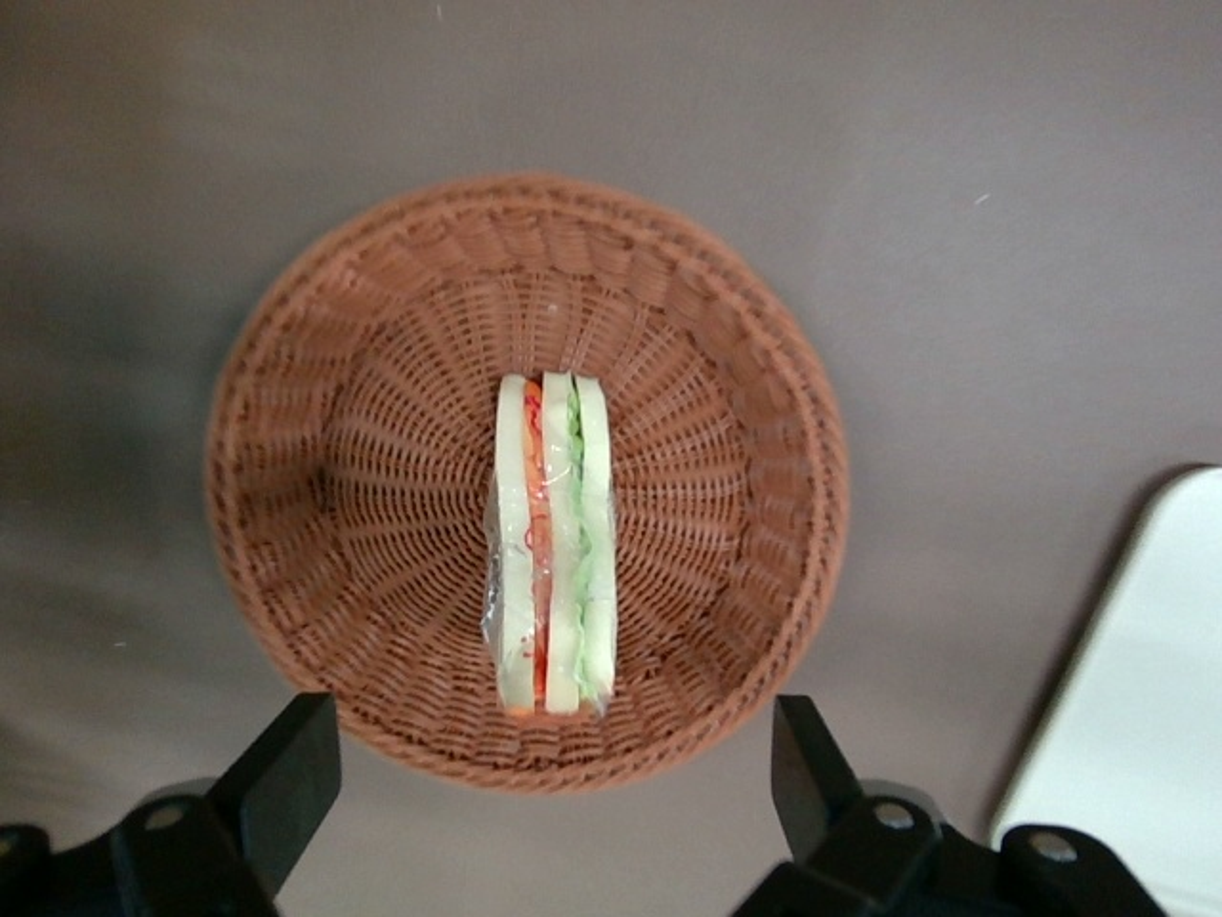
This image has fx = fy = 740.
Prompt: Width across the basket, please. In centimeters, please.
Response: roughly 28.8 centimeters

Prompt: What depth does the camera see the basket at? In centimeters, please.
Response: I'd say 37.4 centimeters.

Prompt: distance from the tray @ (1146, 707) to the basket @ (346, 459)? In centimeters, please.
Response: approx 45.2 centimeters

